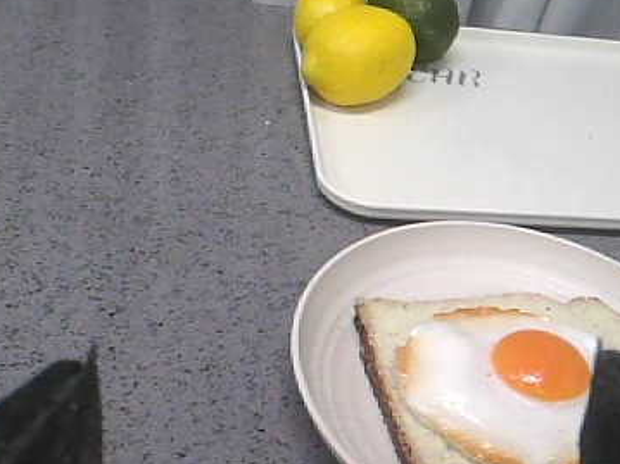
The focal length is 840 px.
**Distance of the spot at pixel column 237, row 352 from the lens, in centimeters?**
37.7

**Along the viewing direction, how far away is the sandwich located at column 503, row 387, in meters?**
0.344

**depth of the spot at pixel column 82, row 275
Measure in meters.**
0.406

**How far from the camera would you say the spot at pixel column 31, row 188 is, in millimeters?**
456

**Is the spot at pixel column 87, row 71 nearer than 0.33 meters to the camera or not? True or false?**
False

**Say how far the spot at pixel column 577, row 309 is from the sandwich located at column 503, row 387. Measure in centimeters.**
7.5

